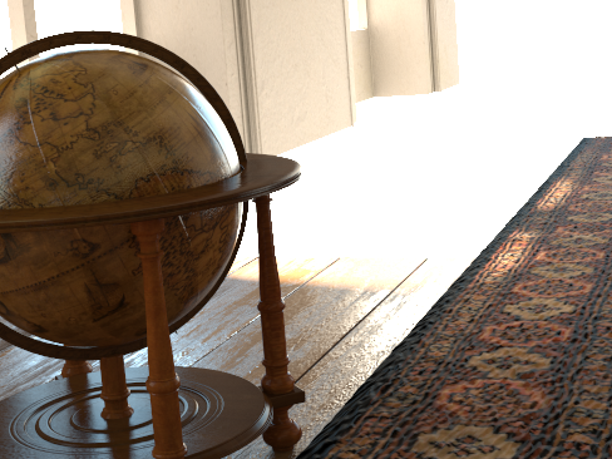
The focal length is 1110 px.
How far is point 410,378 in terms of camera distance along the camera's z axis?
432 centimetres

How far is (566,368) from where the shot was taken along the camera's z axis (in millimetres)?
4320

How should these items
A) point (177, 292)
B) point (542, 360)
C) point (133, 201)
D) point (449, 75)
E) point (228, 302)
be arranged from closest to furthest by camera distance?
point (133, 201)
point (177, 292)
point (542, 360)
point (228, 302)
point (449, 75)

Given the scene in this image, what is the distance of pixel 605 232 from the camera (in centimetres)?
664

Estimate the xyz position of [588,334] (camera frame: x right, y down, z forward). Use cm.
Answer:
(116, 43, 471)

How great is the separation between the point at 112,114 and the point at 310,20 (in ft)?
32.6

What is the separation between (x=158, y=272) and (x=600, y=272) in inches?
133

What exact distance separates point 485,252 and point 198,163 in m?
3.51

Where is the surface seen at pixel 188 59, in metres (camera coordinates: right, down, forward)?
(-1.16, -1.68, 10.85)

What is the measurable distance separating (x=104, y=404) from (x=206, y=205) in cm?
94

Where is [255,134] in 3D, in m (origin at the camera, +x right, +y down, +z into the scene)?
(-0.52, -0.96, 11.23)

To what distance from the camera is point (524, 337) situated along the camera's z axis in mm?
4717

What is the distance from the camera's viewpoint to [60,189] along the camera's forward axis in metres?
2.93

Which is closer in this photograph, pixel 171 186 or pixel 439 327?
pixel 171 186

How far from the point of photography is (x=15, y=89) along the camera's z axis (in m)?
3.09

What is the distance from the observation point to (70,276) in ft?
9.82

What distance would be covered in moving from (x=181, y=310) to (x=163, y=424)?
1.36ft

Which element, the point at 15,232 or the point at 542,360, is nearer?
the point at 15,232

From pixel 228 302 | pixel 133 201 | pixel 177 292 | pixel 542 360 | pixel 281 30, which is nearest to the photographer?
pixel 133 201

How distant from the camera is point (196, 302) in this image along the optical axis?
3.32 m

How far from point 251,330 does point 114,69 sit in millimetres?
2306

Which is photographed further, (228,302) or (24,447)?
(228,302)

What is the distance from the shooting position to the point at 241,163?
3508mm
